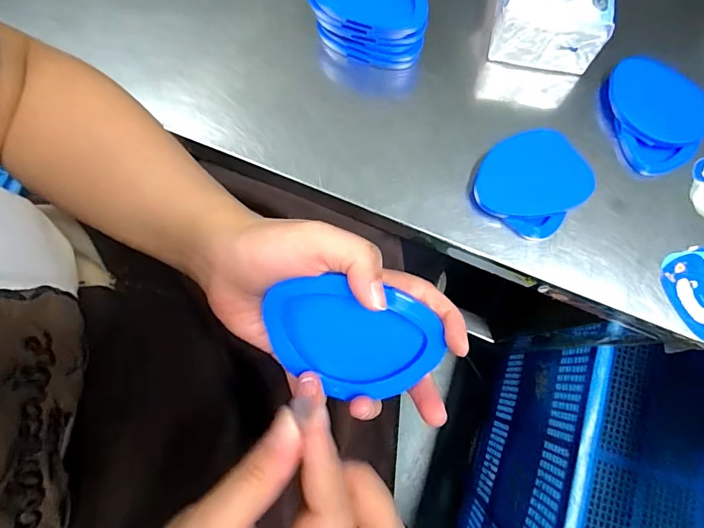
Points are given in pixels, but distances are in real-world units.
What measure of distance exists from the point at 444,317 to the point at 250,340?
0.361 ft

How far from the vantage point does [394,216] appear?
37.3cm

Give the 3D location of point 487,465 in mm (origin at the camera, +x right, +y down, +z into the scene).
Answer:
(292, 428, 954)

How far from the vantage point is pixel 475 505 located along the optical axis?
91.1 cm

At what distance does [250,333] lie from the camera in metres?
0.259

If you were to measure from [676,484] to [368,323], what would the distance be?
103.8cm

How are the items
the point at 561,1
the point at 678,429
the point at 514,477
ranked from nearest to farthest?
the point at 561,1, the point at 514,477, the point at 678,429

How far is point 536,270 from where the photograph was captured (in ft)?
1.173

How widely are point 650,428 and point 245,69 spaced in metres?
1.062

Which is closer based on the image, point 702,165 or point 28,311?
point 28,311

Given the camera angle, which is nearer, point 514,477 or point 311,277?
point 311,277

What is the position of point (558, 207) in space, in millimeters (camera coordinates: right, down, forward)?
(168, -46, 351)

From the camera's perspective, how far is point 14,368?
197 mm

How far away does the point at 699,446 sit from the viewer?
88.4 centimetres

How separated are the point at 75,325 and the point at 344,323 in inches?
5.22

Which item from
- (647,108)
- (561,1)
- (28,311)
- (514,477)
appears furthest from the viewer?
(514,477)

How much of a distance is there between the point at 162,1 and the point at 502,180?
1.178 feet

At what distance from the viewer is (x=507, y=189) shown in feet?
1.203

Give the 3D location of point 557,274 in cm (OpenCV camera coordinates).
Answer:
(17.0, 0.8, 35.7)

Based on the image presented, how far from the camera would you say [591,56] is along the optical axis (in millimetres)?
368

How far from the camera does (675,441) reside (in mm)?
911

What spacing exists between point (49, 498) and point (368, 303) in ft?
0.542

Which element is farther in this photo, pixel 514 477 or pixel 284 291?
pixel 514 477
